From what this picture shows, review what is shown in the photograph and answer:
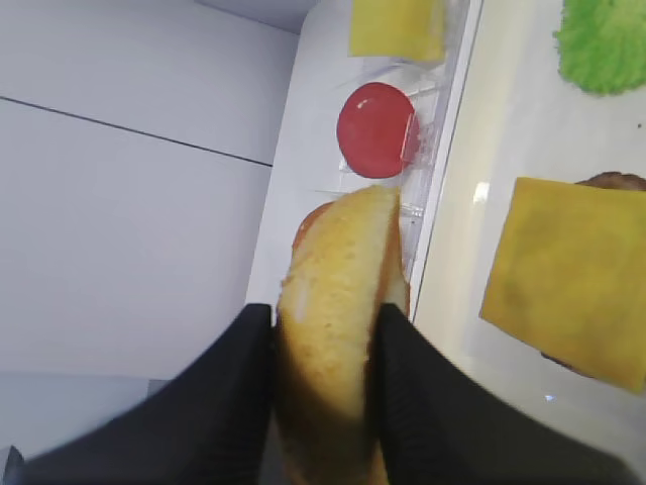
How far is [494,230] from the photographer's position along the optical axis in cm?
34.0

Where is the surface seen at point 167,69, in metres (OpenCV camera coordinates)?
(-0.272, -0.271, 0.849)

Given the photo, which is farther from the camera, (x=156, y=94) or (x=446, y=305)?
(x=156, y=94)

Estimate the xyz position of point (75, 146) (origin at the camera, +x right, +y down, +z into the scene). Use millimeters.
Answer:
(-400, -130, 794)

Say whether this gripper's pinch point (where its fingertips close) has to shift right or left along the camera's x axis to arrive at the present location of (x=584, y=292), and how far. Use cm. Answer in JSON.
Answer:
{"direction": "right", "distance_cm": 11.8}

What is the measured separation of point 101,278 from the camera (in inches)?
31.63

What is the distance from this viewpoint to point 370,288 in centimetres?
10.7

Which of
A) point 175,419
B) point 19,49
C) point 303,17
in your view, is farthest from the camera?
point 303,17

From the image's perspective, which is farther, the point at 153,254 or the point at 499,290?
the point at 153,254

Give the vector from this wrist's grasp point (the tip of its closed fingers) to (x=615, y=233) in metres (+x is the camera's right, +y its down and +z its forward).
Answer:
(0.128, -0.022, 0.096)

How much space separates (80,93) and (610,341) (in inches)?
32.39

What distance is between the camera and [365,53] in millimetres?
434

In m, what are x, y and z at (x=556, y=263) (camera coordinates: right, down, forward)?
(0.112, 0.017, 0.242)

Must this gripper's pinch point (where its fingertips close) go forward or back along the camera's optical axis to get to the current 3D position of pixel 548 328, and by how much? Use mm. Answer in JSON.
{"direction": "forward", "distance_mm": 116}

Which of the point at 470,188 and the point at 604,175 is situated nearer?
the point at 604,175

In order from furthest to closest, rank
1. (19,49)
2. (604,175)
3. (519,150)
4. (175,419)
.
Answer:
(19,49)
(519,150)
(604,175)
(175,419)

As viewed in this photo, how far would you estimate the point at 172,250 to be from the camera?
848 millimetres

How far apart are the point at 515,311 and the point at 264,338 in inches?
7.52

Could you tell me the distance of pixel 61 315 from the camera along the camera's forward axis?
0.78 metres

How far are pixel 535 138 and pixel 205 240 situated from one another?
2.150 feet

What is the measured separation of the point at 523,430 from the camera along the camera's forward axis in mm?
65

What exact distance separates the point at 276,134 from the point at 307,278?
84.4 centimetres

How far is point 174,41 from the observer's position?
2.795 feet

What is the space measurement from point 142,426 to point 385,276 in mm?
64

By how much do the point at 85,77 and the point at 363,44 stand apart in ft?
1.85

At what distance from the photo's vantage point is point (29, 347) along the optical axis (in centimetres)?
76.4

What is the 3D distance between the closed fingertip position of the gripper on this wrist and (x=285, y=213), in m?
0.62
